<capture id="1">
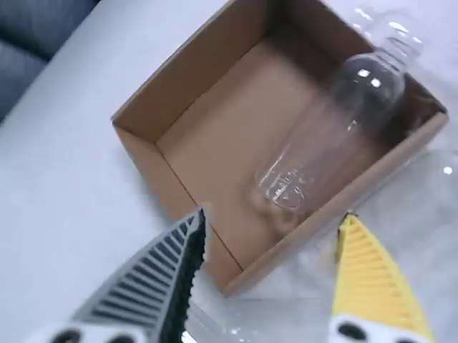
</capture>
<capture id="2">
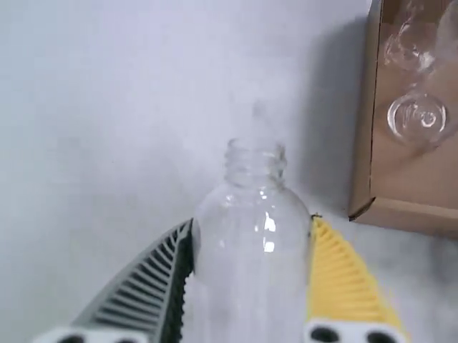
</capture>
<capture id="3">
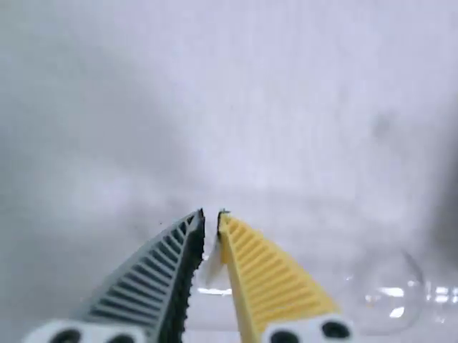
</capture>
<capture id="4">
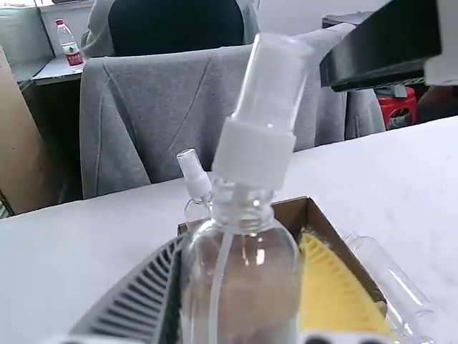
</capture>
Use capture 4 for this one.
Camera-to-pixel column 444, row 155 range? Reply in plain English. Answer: The camera is separated from pixel column 444, row 155 by 0.483 meters.
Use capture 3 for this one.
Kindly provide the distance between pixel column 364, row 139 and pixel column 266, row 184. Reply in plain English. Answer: As the crow flies, pixel column 364, row 139 to pixel column 266, row 184 is 0.045 meters.
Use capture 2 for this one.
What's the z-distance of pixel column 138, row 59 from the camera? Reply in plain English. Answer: The distance from the camera to pixel column 138, row 59 is 0.245 meters.
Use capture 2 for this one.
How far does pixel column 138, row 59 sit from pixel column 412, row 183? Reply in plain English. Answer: The estimated distance from pixel column 138, row 59 to pixel column 412, row 183 is 0.206 meters.
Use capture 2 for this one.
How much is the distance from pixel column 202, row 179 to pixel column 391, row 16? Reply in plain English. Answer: A string stretched from pixel column 202, row 179 to pixel column 391, row 16 would measure 0.165 meters.
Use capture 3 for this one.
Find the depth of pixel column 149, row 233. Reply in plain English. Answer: Pixel column 149, row 233 has a depth from the camera of 0.153 meters.
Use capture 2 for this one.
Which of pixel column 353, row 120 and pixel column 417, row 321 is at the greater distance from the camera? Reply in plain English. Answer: Of pixel column 353, row 120 and pixel column 417, row 321, the more remote from the camera is pixel column 353, row 120.
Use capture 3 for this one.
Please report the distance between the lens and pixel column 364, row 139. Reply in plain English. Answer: The picture puts pixel column 364, row 139 at a depth of 0.136 meters.
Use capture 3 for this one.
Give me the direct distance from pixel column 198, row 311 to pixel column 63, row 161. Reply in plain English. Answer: A straight line from pixel column 198, row 311 to pixel column 63, row 161 would be 0.100 meters long.
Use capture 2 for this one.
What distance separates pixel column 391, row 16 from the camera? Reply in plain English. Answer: Seen from the camera, pixel column 391, row 16 lies at a depth of 0.214 meters.
